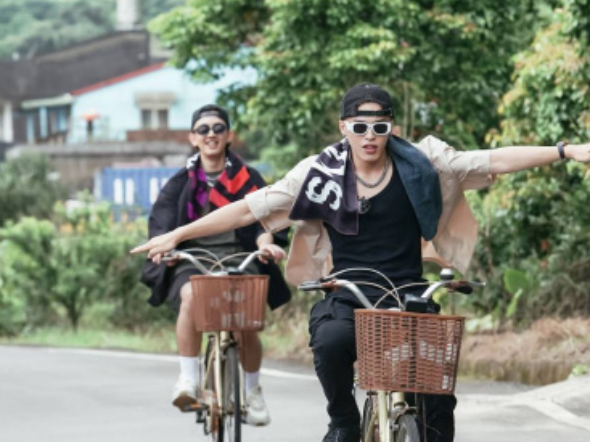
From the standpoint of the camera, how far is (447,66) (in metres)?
30.4

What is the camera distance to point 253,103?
30.5m

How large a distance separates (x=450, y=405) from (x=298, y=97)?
23022mm

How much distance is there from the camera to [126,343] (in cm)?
2409

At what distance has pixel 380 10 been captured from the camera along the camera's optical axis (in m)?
29.8

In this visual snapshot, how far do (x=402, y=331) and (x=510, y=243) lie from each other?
45.3 ft

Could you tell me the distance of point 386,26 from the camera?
29885mm

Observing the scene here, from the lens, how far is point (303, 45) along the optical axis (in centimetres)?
3010

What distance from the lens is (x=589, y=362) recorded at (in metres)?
16.2

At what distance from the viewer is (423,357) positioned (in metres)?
6.47

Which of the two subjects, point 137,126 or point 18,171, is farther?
point 137,126

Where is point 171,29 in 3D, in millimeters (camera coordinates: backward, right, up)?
(-32032, -2068, 3198)

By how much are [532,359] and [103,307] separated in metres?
11.3

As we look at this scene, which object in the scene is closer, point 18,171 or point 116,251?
point 116,251

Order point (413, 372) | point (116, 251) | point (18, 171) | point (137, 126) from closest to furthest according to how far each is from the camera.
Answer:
point (413, 372) < point (116, 251) < point (18, 171) < point (137, 126)

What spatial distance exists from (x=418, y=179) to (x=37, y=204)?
36.6 metres

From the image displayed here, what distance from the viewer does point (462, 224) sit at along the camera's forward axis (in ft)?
24.4

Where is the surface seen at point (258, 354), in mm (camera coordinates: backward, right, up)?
(-10780, -208, -750)

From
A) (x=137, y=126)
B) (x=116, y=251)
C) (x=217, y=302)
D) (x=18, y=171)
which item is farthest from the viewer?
(x=137, y=126)

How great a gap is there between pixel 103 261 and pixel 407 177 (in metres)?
19.8

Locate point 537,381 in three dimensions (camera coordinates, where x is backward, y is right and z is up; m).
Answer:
(-16.53, 2.07, -1.37)

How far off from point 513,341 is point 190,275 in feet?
23.8

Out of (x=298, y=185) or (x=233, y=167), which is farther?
(x=233, y=167)
